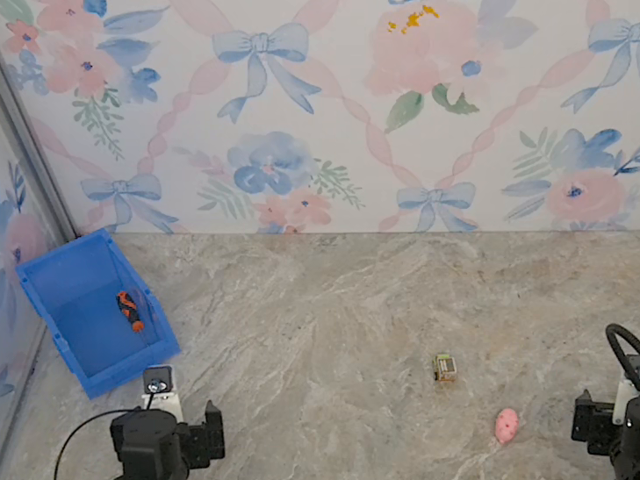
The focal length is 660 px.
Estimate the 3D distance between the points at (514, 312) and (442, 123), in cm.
34.0
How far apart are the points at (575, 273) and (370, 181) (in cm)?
40.2
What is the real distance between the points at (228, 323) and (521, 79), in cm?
61.1
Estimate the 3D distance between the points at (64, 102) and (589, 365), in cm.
93.6
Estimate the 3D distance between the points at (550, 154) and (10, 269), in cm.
91.4
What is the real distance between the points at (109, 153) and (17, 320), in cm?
31.8
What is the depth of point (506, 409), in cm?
98.2
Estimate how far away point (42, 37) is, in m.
0.957
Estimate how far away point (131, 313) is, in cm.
109.2
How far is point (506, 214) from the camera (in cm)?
122.6
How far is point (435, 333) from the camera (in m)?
1.091
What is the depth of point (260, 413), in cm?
99.7
